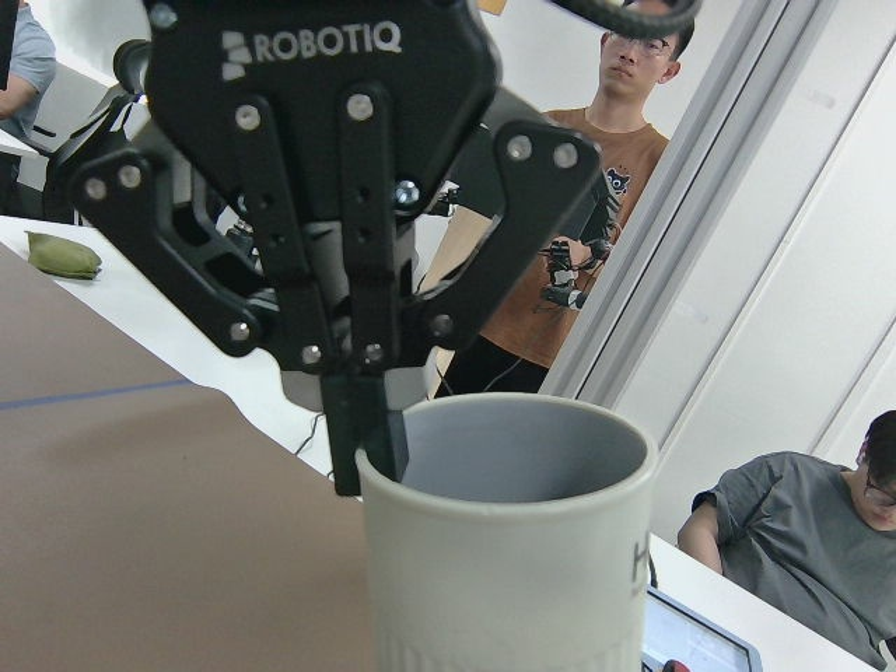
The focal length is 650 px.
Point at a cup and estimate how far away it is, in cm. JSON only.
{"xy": [508, 539], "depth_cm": 13.1}
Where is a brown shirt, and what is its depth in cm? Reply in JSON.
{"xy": [527, 325], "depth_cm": 157.9}
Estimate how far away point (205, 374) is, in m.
1.013
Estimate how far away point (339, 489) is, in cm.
17.4
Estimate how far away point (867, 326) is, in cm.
210.8
